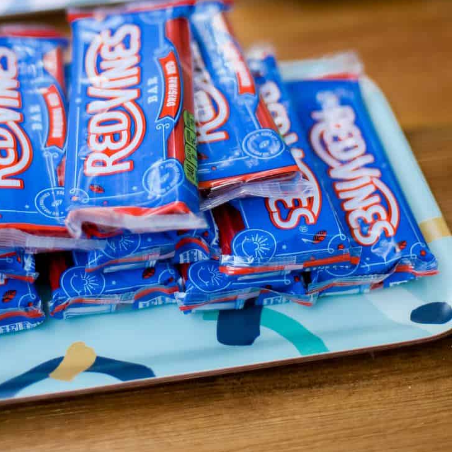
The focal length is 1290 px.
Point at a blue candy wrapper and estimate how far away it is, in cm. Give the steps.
Location: (131, 121)
Edges: (131, 230), (133, 7)
Size in the image = sqrt((133 - 131)**2 + (230 - 7)**2) = 223 px
True size ~ 14.0 cm
Depth = focal length * true size / size in the image = 1290 * 14.0 / 223 = 81.0 cm
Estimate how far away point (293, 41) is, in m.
1.03
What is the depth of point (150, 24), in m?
0.87
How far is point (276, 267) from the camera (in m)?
0.79
